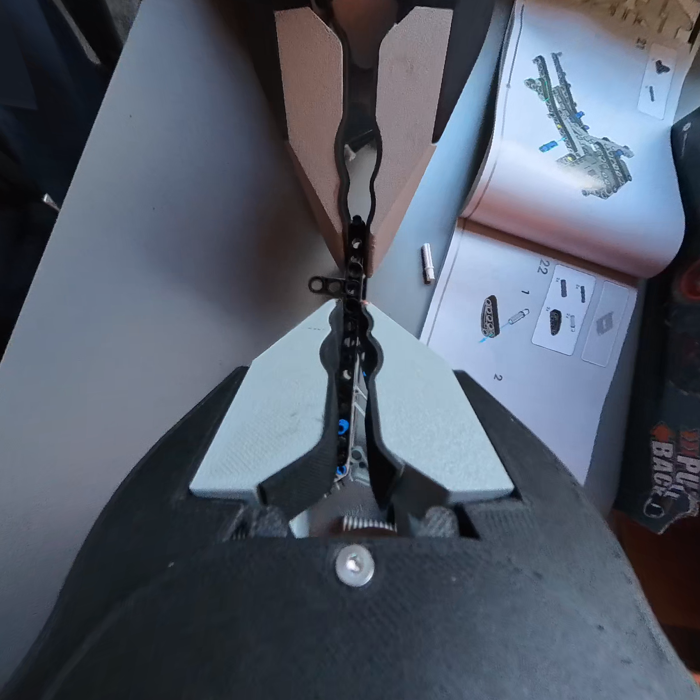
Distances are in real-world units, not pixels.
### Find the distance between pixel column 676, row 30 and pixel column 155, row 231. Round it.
38 centimeters

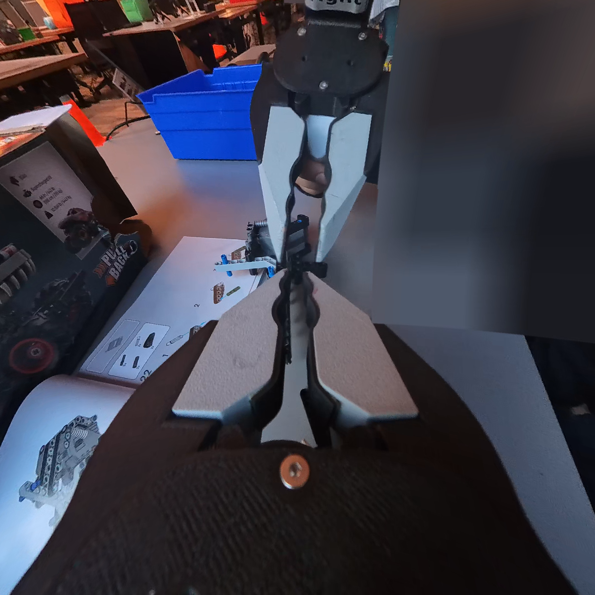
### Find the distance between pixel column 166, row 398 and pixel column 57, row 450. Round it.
16 centimeters

